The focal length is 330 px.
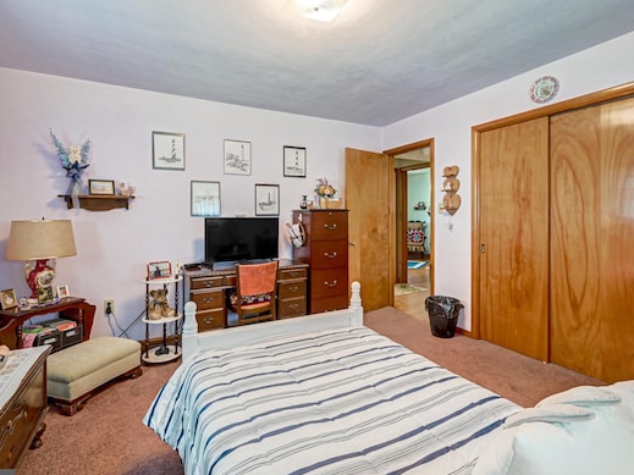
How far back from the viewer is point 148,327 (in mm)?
3257

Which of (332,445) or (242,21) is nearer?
(332,445)

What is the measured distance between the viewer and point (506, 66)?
2744 millimetres

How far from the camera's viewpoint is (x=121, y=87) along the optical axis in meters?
3.17

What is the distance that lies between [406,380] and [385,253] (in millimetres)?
3372

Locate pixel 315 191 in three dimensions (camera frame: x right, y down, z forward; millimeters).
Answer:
(-14, -605, 4244)

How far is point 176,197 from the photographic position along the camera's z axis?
11.4 ft

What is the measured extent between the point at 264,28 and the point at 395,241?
129 inches

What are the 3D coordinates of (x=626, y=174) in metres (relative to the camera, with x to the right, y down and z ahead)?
(2.26, -0.46, 2.35)

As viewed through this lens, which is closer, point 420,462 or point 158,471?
point 420,462

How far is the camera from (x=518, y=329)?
3097mm

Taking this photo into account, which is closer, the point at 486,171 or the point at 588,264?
the point at 588,264

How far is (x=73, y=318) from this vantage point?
2759mm

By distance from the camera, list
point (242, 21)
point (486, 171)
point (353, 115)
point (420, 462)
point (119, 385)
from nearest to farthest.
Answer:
point (420, 462)
point (242, 21)
point (119, 385)
point (486, 171)
point (353, 115)

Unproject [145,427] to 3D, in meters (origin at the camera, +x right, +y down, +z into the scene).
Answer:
(-1.07, 1.19, 2.06)

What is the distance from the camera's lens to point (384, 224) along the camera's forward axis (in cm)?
466

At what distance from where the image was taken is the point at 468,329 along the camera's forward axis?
351 cm

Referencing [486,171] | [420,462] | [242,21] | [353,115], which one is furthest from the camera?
[353,115]

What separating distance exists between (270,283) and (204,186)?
131 centimetres

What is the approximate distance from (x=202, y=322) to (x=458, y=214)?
9.52 ft

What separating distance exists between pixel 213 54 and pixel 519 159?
2.82 m

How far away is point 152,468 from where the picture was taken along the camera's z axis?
1735 mm

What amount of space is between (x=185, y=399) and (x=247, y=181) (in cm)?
275
